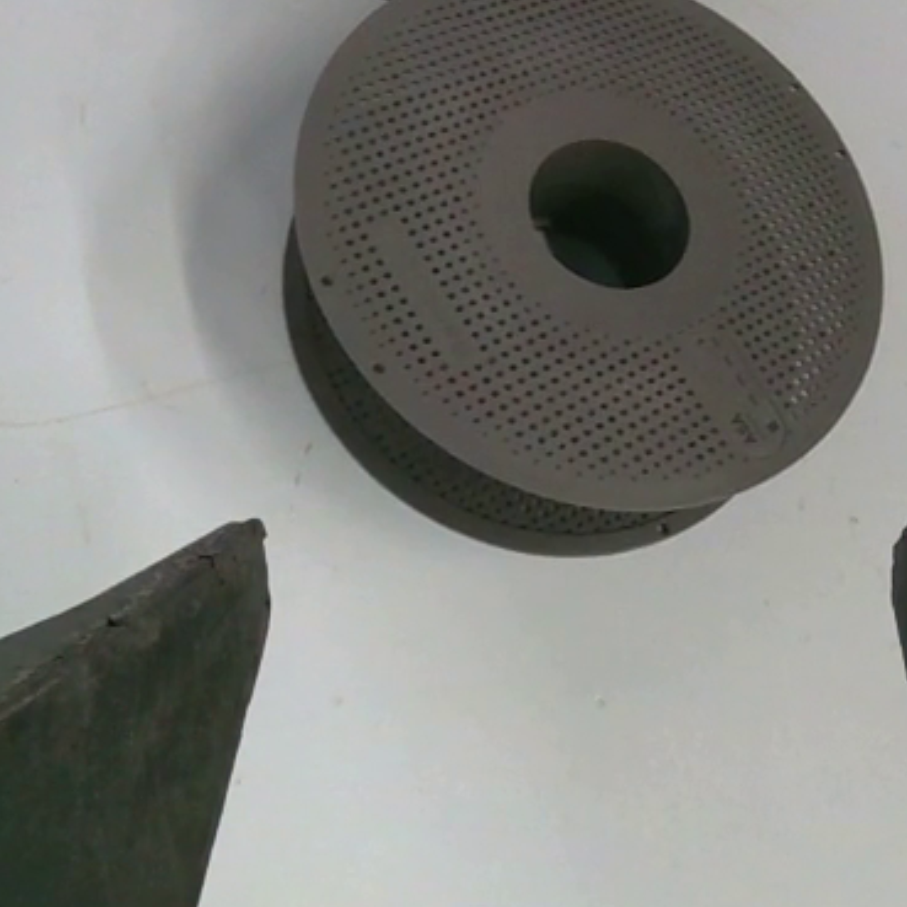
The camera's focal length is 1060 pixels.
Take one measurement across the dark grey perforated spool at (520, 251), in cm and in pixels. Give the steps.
Real size ≈ 19.4 cm
Edges: (295, 241), (877, 268)
Size in the image = sqrt((877 - 295)^2 + (268 - 241)^2) = 583 px
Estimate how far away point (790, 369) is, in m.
0.34
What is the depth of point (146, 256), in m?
0.36
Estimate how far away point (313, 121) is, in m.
0.32
